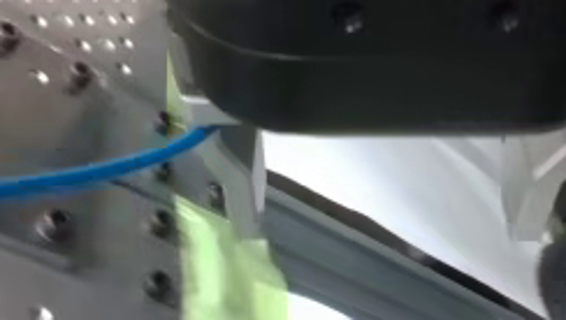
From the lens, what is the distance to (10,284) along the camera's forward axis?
0.223m

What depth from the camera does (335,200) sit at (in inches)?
15.49

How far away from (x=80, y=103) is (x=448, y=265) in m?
0.262

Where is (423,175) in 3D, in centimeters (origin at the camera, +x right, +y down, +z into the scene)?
(10.4, 1.1, 51.5)

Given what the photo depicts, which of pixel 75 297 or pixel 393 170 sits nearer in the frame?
pixel 75 297

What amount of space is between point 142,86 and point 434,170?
28.1cm

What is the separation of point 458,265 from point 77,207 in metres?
0.280

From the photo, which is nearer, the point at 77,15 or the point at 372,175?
the point at 77,15

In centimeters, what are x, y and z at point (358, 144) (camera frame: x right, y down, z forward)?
(5.0, -1.0, 46.2)

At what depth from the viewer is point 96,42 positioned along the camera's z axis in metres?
0.331

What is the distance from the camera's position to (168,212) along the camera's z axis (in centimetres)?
28.9

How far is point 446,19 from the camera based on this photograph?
0.080 m

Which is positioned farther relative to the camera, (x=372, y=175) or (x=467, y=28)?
(x=372, y=175)

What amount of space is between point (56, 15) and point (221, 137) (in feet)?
0.665

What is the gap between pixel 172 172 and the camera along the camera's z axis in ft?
1.018

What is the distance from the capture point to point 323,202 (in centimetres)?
38.9

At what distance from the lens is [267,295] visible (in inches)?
11.43
